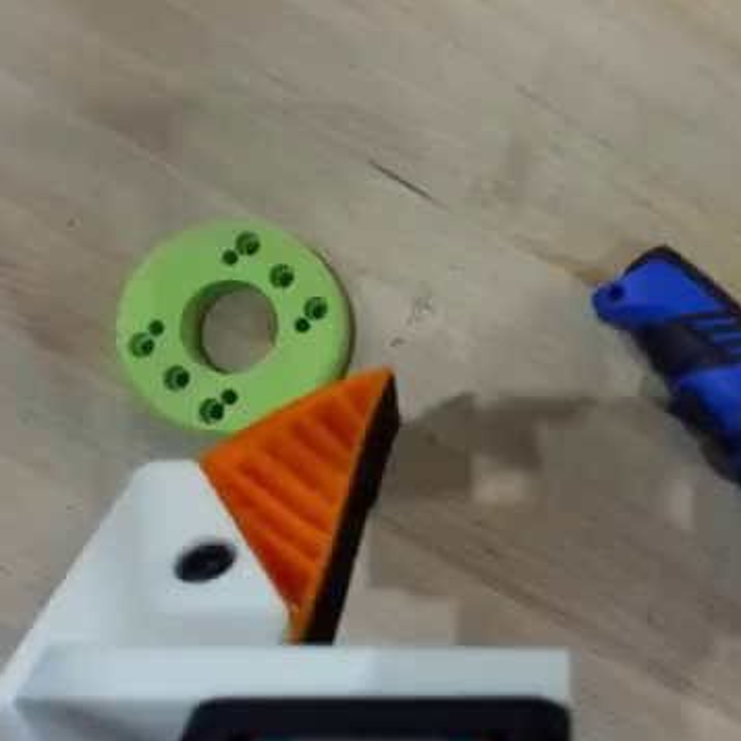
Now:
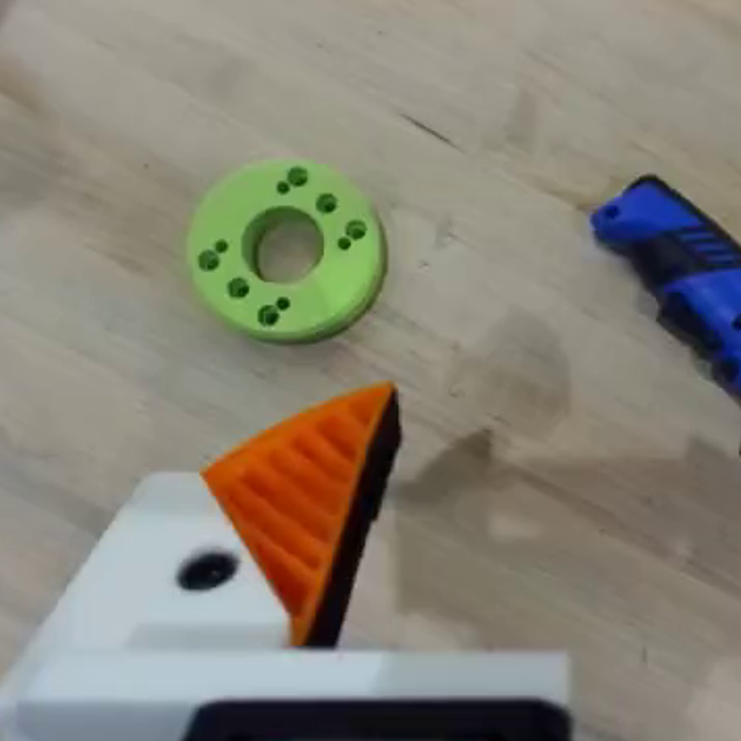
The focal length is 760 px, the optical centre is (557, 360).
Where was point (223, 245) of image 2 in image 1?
[158, 327]
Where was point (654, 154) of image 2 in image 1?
[665, 212]
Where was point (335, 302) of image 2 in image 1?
[291, 394]
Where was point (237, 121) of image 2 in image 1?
[179, 171]
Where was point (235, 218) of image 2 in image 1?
[173, 294]
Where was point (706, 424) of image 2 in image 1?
[718, 529]
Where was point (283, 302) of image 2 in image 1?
[229, 394]
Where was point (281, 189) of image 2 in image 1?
[228, 259]
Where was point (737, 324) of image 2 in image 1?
out of view
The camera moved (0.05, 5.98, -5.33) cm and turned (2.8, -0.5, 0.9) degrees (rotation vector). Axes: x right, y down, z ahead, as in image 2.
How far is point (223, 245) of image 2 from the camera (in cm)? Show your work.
Match in image 1: (158, 327)
Lens distortion: small
Corrected for the turn = (158, 327) rotated by (-2.8, 0.5, -0.9) degrees = (167, 370)
Parallax in y = 370 - 245 = 125 px
Pixels from centre = 370 - 360 = 10 px
Depth = (focal length * move down - pixels from centre * move ahead) / parallax = (760 * 5.98 - 10 * (-5.33)) / 125 = (4544.8 - (-53.3)) / 125 = 4598.1 / 125 = 36.8 cm
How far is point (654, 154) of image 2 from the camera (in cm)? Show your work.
Match in image 1: (665, 212)
Lens distortion: small
Corrected for the turn = (665, 212) rotated by (-2.8, 0.5, -0.9) degrees = (669, 248)
Parallax in y = 248 - 154 = 94 px
Pixels from centre = 248 - 360 = -112 px
Depth = (focal length * move down - pixels from centre * move ahead) / parallax = (760 * 5.98 - (-112) * (-5.33)) / 94 = (4544.8 - 596.96) / 94 = 3947.84 / 94 = 42.0 cm
